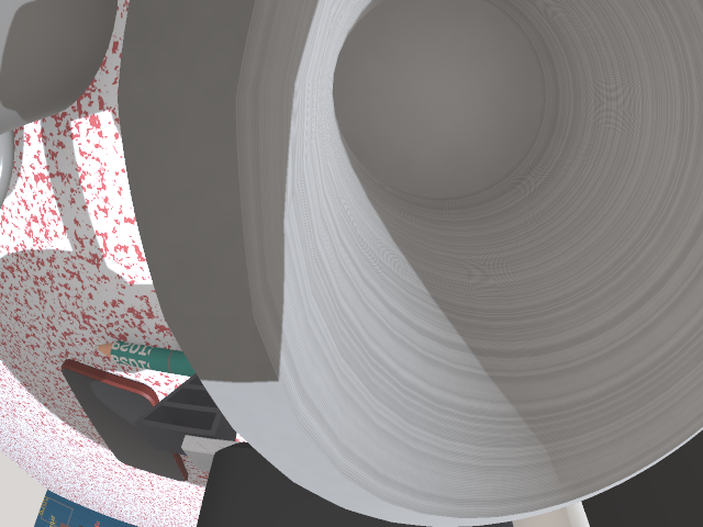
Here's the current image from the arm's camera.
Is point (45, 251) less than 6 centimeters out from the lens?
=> No
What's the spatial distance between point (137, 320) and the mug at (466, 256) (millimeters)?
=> Around 148 millimeters
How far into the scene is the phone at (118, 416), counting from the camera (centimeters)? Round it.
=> Around 18 centimeters
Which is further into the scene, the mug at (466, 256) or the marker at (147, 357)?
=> The marker
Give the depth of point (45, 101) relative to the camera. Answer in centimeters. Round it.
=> Around 7 centimeters
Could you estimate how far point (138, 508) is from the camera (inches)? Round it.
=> Around 14 inches
